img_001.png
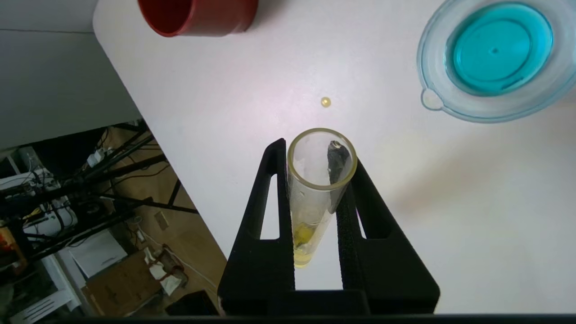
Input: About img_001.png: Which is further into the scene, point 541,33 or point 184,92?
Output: Of point 541,33 and point 184,92, the one farther from the camera is point 184,92.
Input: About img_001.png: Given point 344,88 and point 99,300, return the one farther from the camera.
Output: Of the pair point 344,88 and point 99,300, the one farther out is point 99,300.
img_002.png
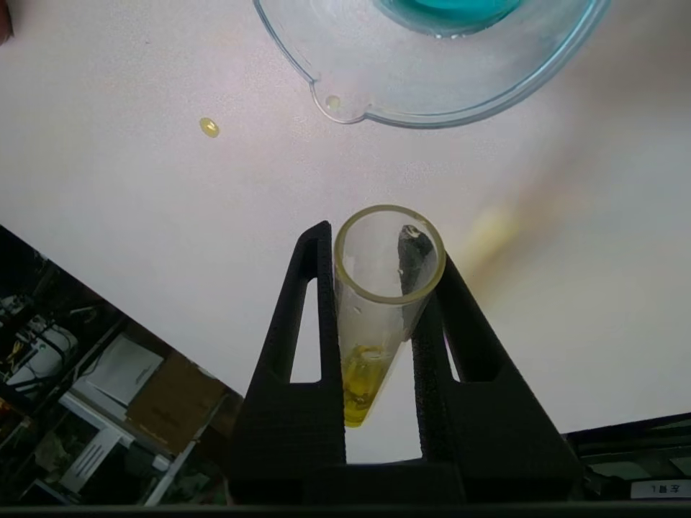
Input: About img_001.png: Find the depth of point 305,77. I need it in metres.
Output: From where the picture was taken, point 305,77 is about 0.298 metres away.
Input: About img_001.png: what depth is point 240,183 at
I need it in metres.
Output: The range from the camera to point 240,183 is 0.397 metres.
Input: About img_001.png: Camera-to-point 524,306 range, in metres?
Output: The camera sees point 524,306 at a depth of 0.249 metres.
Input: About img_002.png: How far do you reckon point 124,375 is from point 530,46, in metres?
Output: Point 124,375 and point 530,46 sit about 2.667 metres from each other.
